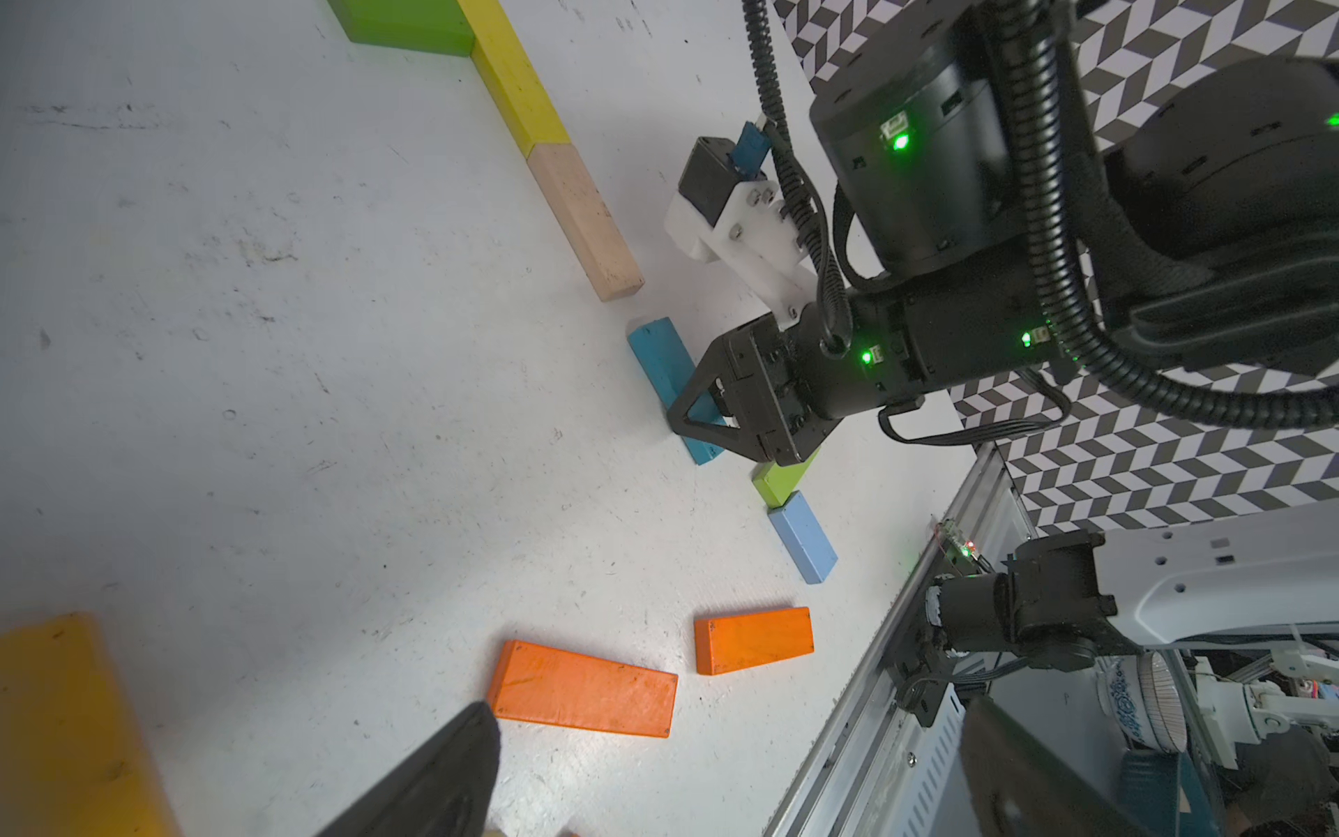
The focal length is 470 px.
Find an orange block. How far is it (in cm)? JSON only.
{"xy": [555, 687], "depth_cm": 21.1}
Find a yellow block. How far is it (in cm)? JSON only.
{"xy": [513, 85], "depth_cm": 27.8}
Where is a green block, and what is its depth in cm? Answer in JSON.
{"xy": [769, 486], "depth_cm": 33.6}
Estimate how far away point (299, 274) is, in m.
0.198
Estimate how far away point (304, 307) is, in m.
0.196
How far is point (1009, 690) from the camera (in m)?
0.471
